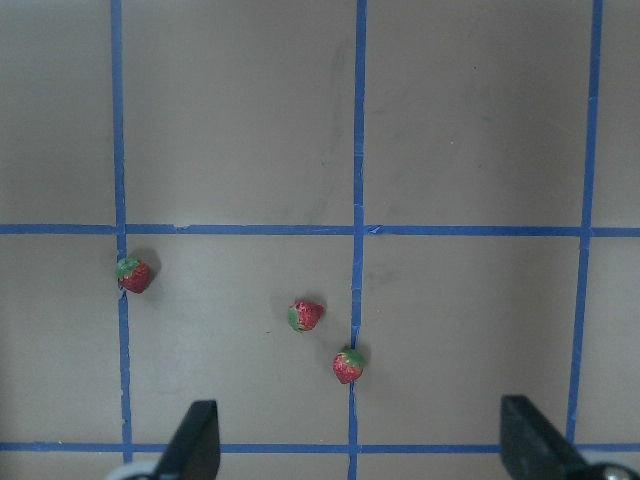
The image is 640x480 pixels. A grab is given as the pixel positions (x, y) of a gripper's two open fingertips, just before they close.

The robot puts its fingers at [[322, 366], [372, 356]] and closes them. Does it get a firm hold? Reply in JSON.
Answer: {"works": true}

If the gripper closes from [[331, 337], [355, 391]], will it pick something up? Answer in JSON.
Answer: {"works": true}

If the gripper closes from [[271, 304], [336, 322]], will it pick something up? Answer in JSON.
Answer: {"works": true}

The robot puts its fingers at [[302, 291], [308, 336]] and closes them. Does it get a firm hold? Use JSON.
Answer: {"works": true}

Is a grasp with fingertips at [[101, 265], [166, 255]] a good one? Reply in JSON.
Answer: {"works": true}

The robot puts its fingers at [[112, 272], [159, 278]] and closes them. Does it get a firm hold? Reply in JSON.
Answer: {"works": true}

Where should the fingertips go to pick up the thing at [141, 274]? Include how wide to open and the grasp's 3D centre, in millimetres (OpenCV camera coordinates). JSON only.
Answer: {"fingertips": [[112, 273], [160, 274]], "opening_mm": 48, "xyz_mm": [-189, 33, 474]}

